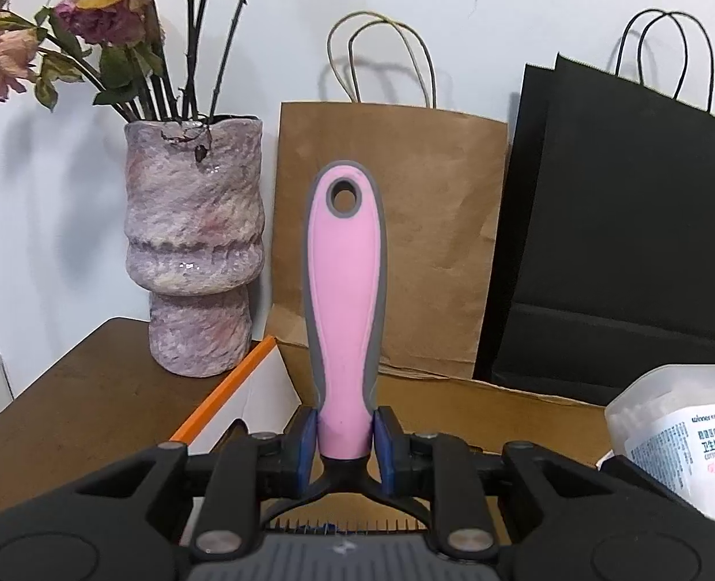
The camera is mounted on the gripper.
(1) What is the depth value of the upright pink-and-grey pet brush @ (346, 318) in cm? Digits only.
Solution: 14.2
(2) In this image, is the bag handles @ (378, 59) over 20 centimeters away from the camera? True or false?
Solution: true
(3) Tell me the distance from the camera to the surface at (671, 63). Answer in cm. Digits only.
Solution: 31.4
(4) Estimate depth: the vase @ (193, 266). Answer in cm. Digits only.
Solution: 32.9
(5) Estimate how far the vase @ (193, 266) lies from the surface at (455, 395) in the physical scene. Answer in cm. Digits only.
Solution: 23.1
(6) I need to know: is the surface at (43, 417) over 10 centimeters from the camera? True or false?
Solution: true
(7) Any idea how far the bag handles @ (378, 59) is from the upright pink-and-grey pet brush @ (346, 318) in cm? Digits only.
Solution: 31.7
